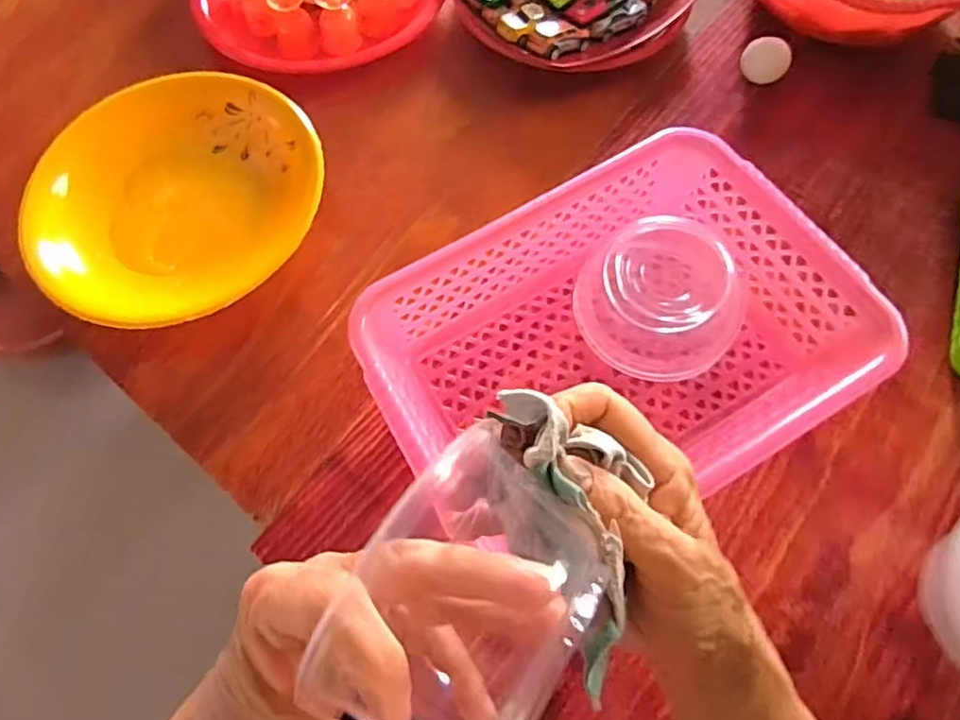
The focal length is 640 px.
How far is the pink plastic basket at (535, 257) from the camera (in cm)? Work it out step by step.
Edge pixels: (407, 465), (831, 239)
Real size ≈ 32.9 cm
Size in the image = sqrt((831 - 407)^2 + (465 - 239)^2) = 480 px
Depth = focal length * real size / size in the image = 640 * 32.9 / 480 = 43.9 cm
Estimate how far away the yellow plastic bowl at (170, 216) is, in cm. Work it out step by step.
Edge pixels: (20, 198), (322, 198)
Real size ≈ 25.4 cm
Size in the image = 322 - 20 = 302 px
Depth = focal length * real size / size in the image = 640 * 25.4 / 302 = 53.8 cm
